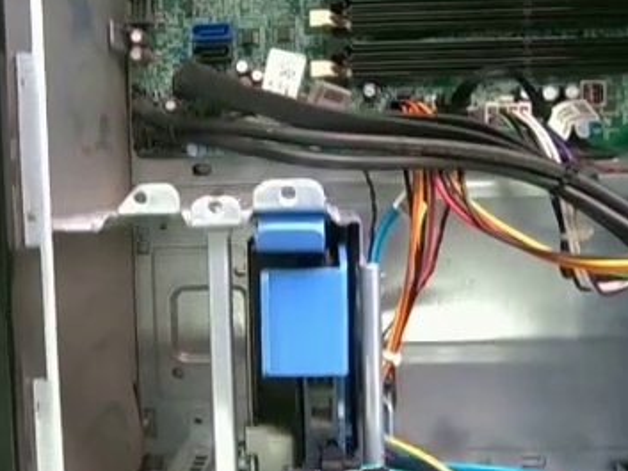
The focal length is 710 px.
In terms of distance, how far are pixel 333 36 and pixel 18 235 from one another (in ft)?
0.581

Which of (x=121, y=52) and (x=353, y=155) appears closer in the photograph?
(x=353, y=155)

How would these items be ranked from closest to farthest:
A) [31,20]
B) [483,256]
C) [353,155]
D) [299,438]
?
[31,20], [299,438], [353,155], [483,256]

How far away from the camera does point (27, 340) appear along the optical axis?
16.5 centimetres

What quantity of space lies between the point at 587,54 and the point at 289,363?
206 mm

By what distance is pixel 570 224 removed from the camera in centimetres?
26.1

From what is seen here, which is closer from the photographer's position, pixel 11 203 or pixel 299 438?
pixel 11 203

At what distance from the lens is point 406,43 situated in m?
0.300

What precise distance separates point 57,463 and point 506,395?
8.91 inches

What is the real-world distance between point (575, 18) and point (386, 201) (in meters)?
0.111

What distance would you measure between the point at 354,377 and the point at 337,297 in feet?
0.082

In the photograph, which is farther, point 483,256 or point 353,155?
point 483,256

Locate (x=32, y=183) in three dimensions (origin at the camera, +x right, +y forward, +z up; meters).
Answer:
(-0.066, 0.162, 0.012)

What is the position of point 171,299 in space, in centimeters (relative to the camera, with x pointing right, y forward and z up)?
(-6.7, 33.0, -3.0)

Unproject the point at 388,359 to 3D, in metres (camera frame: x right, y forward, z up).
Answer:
(0.028, 0.263, -0.046)

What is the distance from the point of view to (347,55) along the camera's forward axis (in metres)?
0.299

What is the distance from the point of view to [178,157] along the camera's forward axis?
1.034ft

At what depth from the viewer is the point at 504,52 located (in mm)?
298

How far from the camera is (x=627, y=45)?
0.981 feet

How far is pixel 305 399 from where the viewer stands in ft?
0.588

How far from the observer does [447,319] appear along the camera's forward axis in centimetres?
33.2

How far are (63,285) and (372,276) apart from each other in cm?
11.4

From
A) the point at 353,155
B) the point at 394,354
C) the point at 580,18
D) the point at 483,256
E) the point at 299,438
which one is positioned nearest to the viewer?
the point at 299,438
